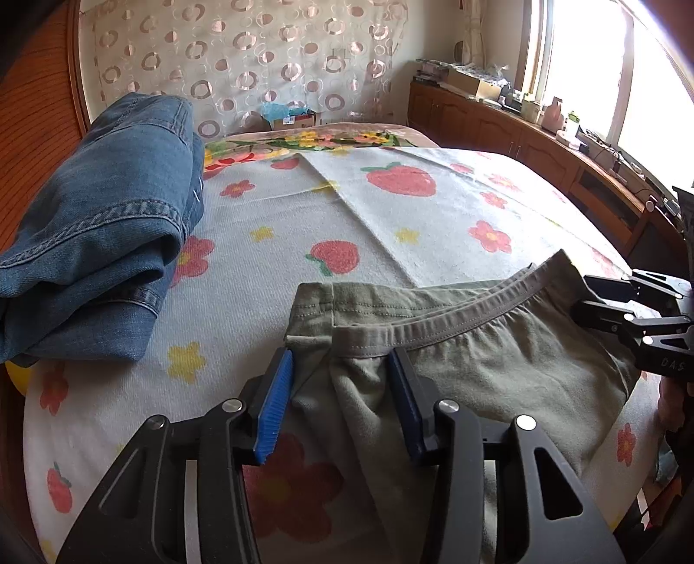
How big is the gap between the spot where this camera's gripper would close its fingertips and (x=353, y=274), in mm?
59

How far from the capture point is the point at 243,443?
6.4 cm

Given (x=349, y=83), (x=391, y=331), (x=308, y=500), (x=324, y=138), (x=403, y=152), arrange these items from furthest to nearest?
(x=349, y=83) > (x=324, y=138) > (x=403, y=152) > (x=391, y=331) > (x=308, y=500)

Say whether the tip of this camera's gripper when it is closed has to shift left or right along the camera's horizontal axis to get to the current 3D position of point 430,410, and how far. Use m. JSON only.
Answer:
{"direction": "right", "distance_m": 0.028}

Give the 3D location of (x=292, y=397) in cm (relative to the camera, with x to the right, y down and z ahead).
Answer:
(-2.1, 4.7, 11.3)

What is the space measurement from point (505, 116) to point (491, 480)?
1.65 metres

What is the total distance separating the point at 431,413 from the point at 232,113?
1967 millimetres

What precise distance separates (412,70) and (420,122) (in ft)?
1.51

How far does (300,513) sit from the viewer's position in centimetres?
8.2

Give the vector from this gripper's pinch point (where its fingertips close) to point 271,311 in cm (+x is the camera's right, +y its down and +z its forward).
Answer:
(-3.8, -2.4, 1.7)

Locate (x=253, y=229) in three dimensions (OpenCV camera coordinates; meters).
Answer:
(-0.066, -0.048, 0.195)

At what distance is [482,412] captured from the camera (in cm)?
10.3

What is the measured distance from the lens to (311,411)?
0.358 ft

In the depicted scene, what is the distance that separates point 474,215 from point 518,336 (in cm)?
13.4

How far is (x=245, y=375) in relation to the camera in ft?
0.40

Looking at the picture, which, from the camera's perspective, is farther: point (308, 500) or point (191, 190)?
point (191, 190)

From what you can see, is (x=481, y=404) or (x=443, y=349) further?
(x=443, y=349)

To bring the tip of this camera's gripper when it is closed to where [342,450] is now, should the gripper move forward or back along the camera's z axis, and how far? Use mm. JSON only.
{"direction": "back", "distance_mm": 31}

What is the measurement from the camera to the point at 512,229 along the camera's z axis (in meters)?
0.21

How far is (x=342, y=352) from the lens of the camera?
11.9 centimetres

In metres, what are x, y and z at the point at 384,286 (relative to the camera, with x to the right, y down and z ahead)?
(0.025, -0.003, 0.151)

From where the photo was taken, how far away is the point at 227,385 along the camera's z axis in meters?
0.12

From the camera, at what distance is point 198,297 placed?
152mm

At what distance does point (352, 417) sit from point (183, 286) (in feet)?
0.44

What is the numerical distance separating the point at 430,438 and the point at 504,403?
0.219 ft

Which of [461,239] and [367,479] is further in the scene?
[461,239]

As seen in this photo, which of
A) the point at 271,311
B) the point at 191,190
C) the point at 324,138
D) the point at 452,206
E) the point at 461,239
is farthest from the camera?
the point at 324,138
